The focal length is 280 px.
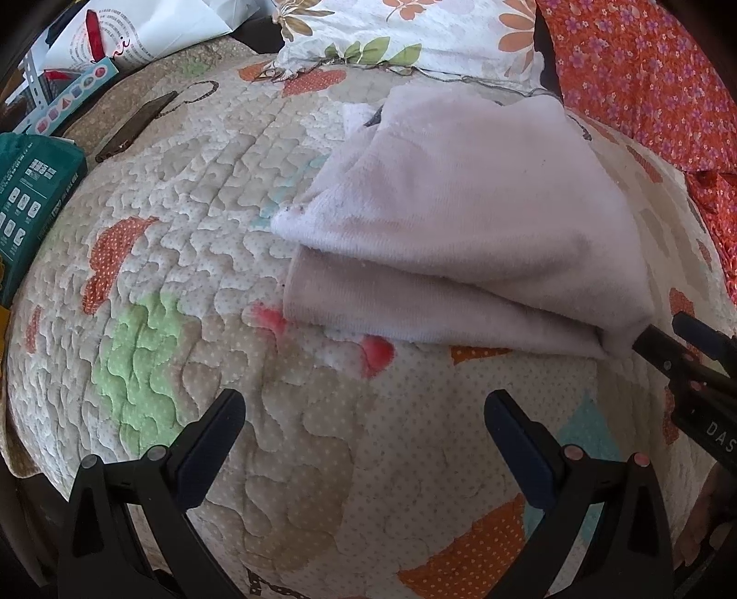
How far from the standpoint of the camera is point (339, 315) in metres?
0.127

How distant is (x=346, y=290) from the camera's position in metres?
0.128

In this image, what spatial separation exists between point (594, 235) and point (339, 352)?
0.132 metres

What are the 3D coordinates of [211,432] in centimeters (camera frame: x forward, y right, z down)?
(7.6, -5.0, 4.0)

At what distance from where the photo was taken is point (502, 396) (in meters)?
0.092

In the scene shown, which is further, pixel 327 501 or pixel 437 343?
pixel 437 343

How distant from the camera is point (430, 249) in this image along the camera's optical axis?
0.354 ft

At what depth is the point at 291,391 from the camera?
0.124 meters

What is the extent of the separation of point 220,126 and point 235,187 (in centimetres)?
12.2

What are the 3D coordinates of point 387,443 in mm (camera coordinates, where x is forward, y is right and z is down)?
(115, 10, 59)

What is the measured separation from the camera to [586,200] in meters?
0.110

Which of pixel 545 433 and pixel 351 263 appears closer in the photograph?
pixel 545 433

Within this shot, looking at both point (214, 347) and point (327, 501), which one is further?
point (214, 347)

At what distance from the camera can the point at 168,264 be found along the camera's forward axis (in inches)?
5.99

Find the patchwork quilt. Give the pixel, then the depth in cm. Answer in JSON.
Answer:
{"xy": [193, 257], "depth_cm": 15.7}

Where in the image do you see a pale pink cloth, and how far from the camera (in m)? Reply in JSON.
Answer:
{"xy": [460, 221], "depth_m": 0.117}

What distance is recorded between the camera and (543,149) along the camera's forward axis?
0.468ft

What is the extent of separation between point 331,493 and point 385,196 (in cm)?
13.5

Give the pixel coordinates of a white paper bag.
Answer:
[120,41]

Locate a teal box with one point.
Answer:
(32, 194)

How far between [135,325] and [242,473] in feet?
0.354
